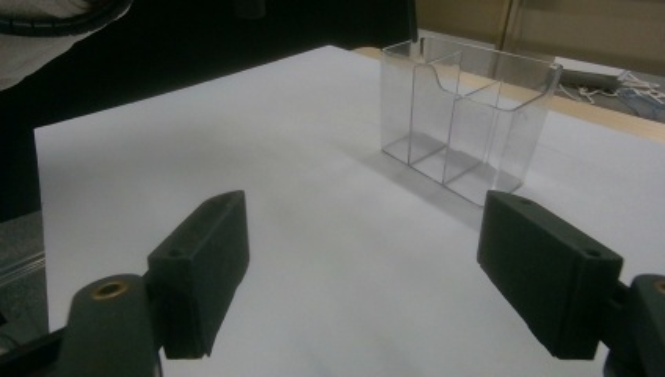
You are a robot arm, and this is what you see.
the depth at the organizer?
Around 272 mm
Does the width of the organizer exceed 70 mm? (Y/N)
Y
